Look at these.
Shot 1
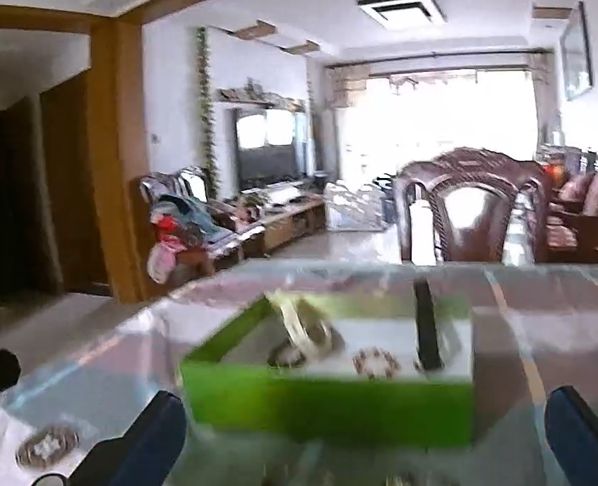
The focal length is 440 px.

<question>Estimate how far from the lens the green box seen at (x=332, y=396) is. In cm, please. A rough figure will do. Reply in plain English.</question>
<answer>Depth: 35 cm.</answer>
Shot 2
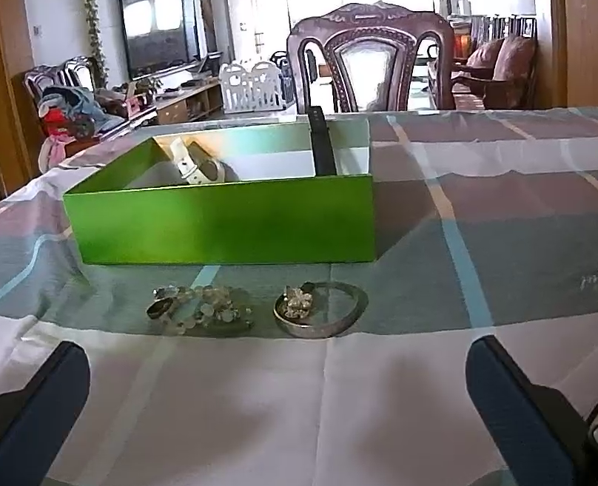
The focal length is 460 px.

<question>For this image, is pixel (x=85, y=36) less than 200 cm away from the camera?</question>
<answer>No.</answer>
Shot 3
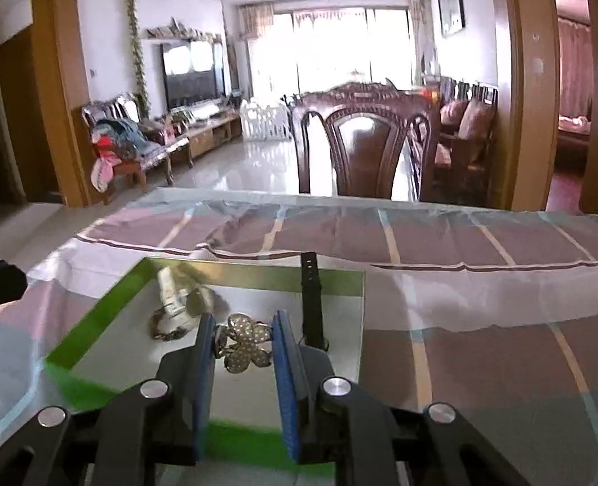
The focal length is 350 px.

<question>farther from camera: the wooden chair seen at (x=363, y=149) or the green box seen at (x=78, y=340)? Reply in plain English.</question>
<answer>I think the wooden chair.</answer>
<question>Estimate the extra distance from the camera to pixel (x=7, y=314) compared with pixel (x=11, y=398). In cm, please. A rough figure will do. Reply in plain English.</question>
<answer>by 13 cm</answer>
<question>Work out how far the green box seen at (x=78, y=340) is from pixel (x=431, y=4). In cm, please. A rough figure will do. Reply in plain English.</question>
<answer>About 601 cm.</answer>
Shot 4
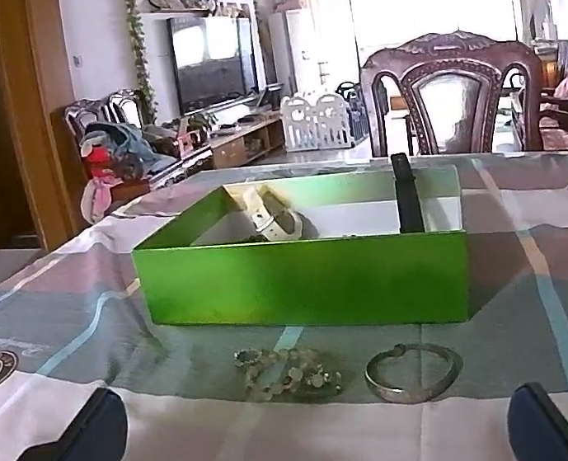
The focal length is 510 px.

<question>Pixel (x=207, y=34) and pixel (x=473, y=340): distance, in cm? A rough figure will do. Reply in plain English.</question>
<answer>I'd say 519 cm.</answer>
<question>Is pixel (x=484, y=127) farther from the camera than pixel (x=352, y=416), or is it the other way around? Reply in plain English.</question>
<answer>Pixel (x=484, y=127), by depth.</answer>
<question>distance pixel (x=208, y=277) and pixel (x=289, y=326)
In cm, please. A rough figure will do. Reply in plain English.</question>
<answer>They're about 8 cm apart.</answer>
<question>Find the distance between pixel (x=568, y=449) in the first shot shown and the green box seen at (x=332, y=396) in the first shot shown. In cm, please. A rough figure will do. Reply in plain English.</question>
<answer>Looks like 28 cm.</answer>
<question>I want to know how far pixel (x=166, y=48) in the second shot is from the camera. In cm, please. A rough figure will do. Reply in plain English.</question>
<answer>Depth: 479 cm.</answer>
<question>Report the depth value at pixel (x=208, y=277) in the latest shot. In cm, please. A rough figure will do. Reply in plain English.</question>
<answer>Its depth is about 41 cm.</answer>
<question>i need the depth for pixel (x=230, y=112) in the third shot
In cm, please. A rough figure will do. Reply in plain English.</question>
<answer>I'd say 491 cm.</answer>
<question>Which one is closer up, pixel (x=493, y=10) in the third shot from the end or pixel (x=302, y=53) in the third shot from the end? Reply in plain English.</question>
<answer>The closer one is pixel (x=302, y=53) in the third shot from the end.</answer>
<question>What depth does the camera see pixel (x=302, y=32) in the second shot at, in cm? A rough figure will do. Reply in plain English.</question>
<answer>114 cm, roughly.</answer>
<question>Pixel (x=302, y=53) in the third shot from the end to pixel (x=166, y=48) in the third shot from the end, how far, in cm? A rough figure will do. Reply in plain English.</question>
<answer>Around 430 cm, point to point.</answer>
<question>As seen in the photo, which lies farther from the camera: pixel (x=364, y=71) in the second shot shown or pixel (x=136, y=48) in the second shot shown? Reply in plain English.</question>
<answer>My answer is pixel (x=136, y=48) in the second shot shown.</answer>
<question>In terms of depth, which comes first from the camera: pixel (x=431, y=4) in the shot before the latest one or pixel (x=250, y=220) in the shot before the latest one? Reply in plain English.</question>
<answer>Pixel (x=250, y=220) in the shot before the latest one, I think.</answer>
